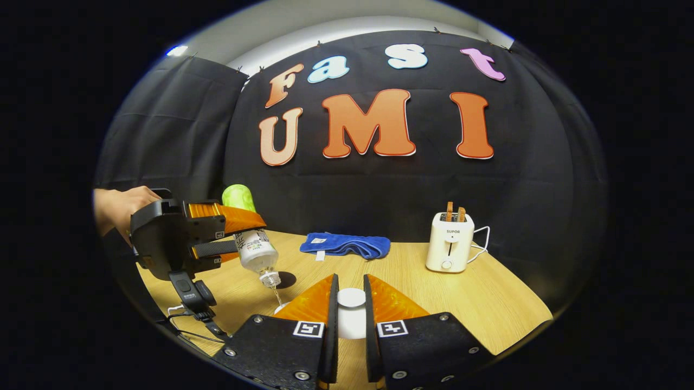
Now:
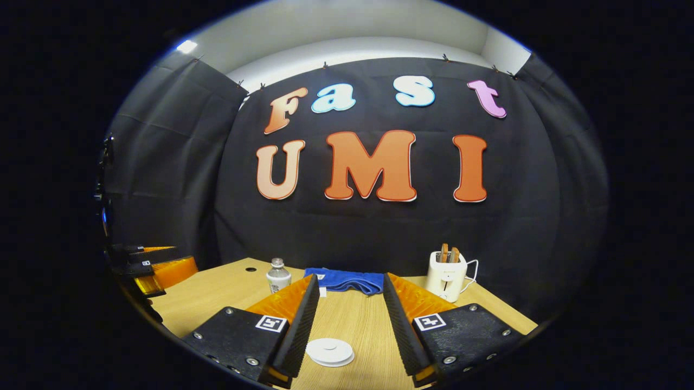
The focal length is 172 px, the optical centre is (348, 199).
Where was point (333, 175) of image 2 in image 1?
[330, 135]
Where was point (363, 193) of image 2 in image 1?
[360, 149]
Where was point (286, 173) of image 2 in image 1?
[286, 139]
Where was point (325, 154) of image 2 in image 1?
[321, 116]
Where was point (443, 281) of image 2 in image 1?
[447, 242]
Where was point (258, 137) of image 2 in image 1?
[260, 112]
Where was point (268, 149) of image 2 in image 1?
[269, 120]
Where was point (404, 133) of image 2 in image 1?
[398, 91]
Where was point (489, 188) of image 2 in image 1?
[495, 146]
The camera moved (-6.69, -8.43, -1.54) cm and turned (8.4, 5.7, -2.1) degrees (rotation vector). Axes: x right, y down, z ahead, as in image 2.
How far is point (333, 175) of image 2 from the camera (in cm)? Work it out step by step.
Same point in image 1: (330, 135)
Lens distortion: too large to triangulate
Estimated depth ≈ 68.8 cm
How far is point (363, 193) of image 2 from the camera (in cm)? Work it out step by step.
Same point in image 1: (360, 149)
Lens distortion: too large to triangulate
Estimated depth ≈ 64.8 cm
